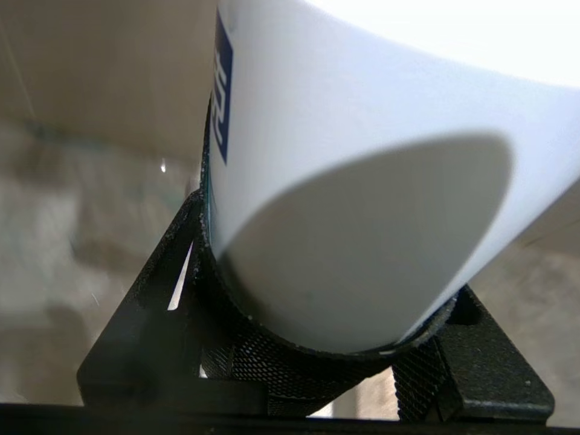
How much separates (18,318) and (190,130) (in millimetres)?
237

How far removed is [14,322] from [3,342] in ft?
0.059

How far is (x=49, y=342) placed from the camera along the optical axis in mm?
327

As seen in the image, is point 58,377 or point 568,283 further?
point 568,283

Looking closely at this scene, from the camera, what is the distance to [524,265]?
55.4cm

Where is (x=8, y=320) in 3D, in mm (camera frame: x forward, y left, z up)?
(324, 254, -93)

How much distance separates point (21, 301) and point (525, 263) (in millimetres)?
614

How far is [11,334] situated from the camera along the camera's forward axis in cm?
32.0

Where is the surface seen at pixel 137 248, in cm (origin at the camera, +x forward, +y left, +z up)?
(39.4, 16.1, -3.2)

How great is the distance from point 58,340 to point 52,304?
3.5 centimetres

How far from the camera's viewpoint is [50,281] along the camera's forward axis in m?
0.351

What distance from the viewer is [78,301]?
1.150 feet

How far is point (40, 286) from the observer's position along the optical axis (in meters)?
0.346

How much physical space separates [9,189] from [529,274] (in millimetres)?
648

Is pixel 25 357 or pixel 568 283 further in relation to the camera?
pixel 568 283

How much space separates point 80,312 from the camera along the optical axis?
0.347 m

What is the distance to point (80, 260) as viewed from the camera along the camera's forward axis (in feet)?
1.211

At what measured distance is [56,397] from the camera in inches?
12.20

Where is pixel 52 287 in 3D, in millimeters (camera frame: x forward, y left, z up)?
(349, 228, -67)
